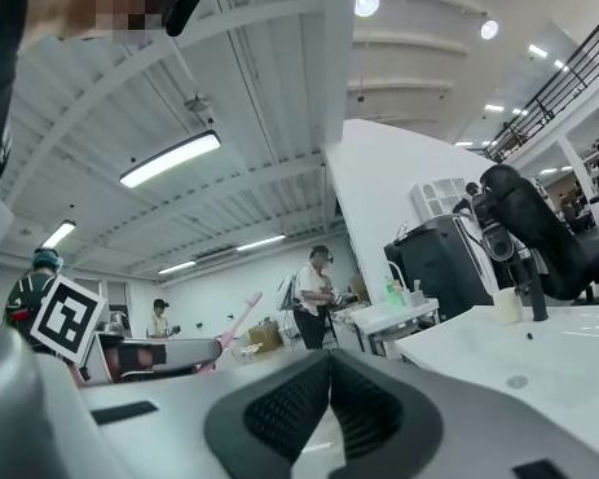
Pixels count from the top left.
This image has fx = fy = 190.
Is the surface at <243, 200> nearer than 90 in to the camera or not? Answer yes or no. no
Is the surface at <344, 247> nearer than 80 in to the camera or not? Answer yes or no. no
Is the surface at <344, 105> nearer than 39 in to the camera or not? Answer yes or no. no
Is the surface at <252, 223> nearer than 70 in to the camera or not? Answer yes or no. no
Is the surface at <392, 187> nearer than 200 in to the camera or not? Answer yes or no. yes
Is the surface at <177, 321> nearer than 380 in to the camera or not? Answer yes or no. yes
